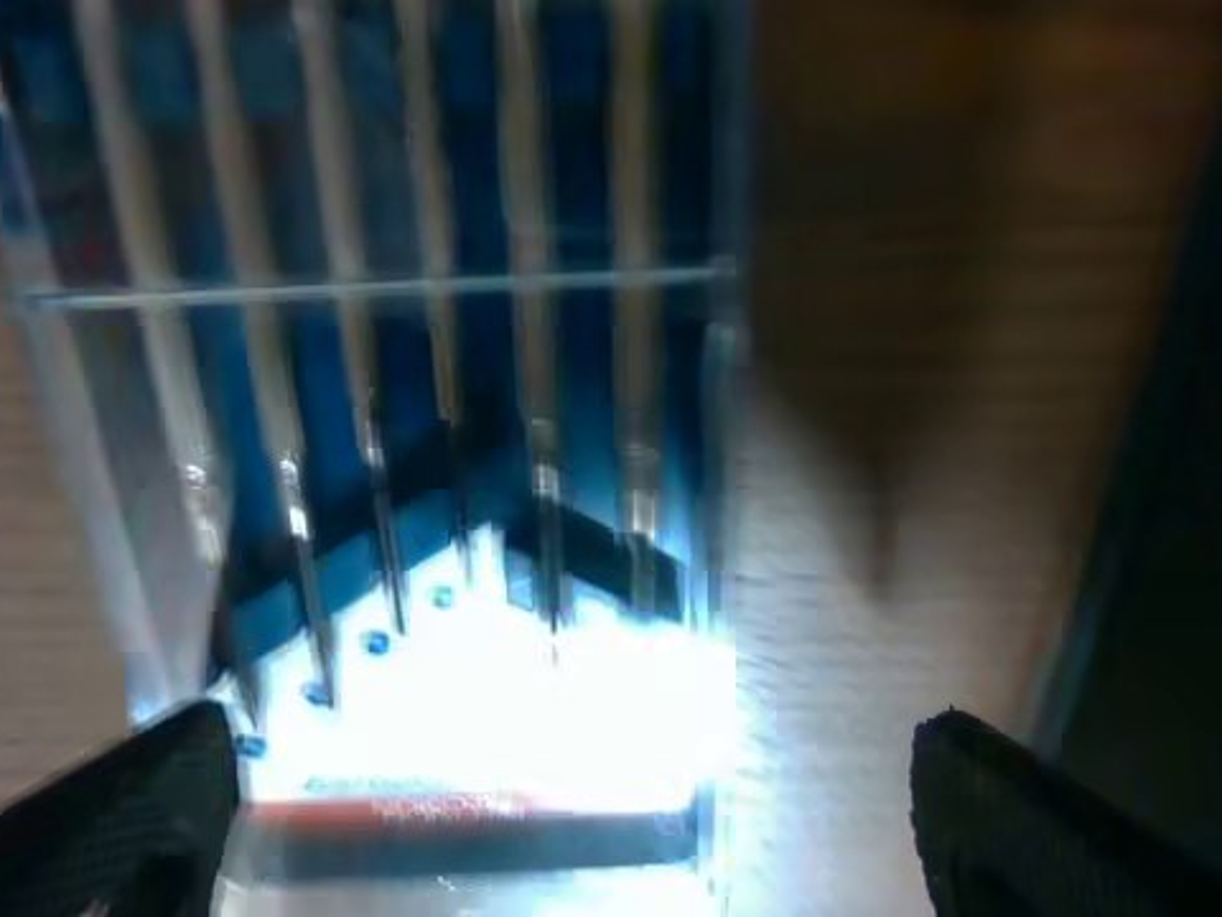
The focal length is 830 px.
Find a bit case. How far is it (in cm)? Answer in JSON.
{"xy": [365, 215], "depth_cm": 8.8}
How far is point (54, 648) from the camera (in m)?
0.112
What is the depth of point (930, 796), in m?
0.091
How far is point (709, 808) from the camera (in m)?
0.123
